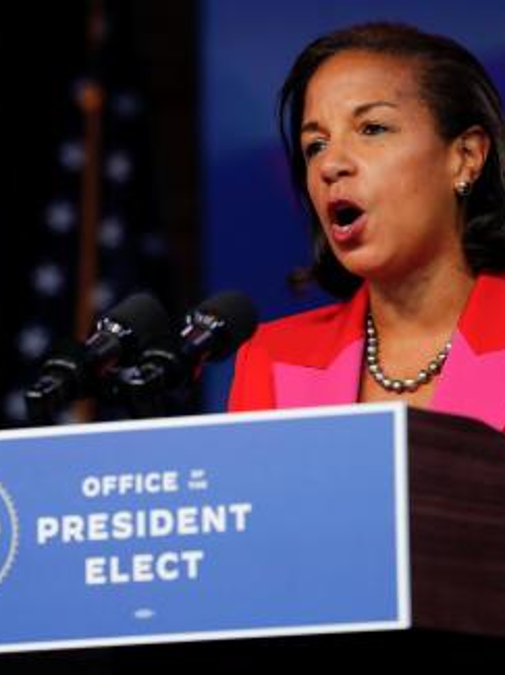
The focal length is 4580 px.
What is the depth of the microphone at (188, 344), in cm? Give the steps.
Opposite edges: (131, 396), (247, 295)
Physical size across the line of sight ≈ 15.9 cm
Size in pixels = √((247 - 131)² + (396 - 295)²) = 154 px
Depth = focal length · physical size / size in pixels = 4580 · 15.9 / 154 = 472.9 cm
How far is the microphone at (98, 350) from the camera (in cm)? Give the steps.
Opposite edges: (27, 418), (165, 308)
Physical size across the line of sight ≈ 17.7 cm
Size in pixels = √((165 - 27)² + (418 - 308)²) = 176 px
Depth = focal length · physical size / size in pixels = 4580 · 17.7 / 176 = 460.6 cm
